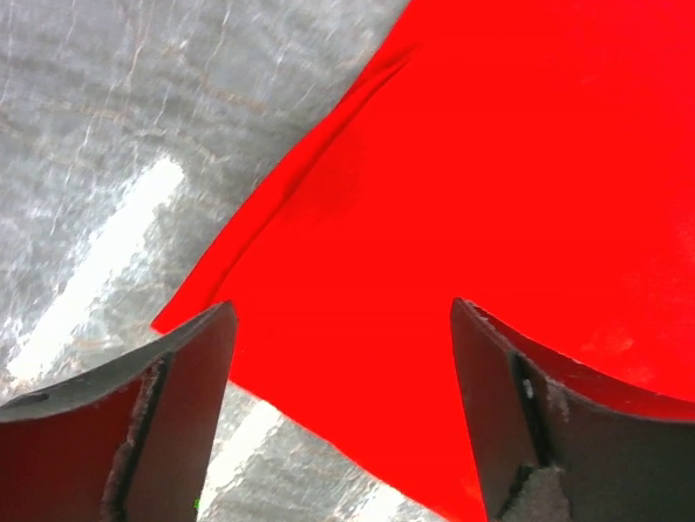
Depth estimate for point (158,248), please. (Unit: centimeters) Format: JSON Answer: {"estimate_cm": 17.2}
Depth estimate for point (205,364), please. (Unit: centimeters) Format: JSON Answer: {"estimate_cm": 11.8}
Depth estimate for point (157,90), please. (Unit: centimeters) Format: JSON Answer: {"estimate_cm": 16.2}
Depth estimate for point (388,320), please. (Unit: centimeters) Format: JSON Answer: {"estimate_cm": 19.8}
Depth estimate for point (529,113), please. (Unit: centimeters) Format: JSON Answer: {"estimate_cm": 19.8}
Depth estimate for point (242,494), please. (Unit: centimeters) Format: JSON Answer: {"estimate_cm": 19.7}
